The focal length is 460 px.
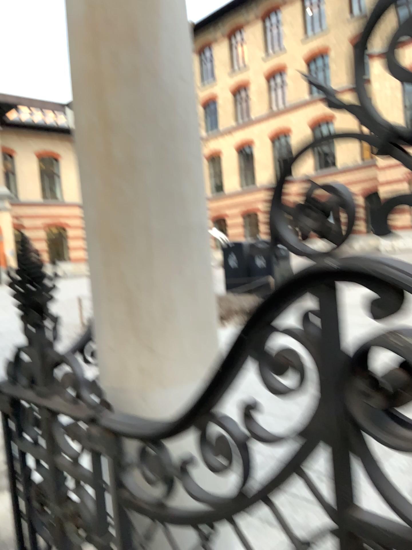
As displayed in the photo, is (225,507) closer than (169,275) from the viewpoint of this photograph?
Yes

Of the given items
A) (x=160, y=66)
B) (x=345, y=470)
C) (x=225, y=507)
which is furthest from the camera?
(x=160, y=66)

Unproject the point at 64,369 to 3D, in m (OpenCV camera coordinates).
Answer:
(-0.34, 0.25, 1.12)

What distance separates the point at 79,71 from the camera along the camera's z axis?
50.1 inches

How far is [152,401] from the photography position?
4.25 ft

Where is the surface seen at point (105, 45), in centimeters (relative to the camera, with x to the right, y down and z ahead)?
(-27, -61, 126)

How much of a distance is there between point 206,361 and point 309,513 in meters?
1.56

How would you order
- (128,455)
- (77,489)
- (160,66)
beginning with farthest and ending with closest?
(160,66)
(77,489)
(128,455)

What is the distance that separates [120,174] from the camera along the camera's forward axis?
4.17 ft

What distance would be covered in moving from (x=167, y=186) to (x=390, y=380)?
2.92ft

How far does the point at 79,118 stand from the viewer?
1.31 m

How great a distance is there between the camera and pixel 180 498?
87 cm

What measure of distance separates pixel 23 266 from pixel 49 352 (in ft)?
0.76

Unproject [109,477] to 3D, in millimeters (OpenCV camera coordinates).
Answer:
(-212, 461, 1022)

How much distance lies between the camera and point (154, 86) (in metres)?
1.27

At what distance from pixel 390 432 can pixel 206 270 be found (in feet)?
2.71

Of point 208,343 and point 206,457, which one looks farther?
point 208,343

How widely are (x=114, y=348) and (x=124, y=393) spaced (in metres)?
0.13

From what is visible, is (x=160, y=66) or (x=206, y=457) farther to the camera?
(x=160, y=66)

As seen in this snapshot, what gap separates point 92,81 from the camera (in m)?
1.27

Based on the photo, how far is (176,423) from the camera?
850 mm

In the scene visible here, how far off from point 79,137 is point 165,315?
0.57 metres

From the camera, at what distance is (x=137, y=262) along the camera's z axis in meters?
1.27
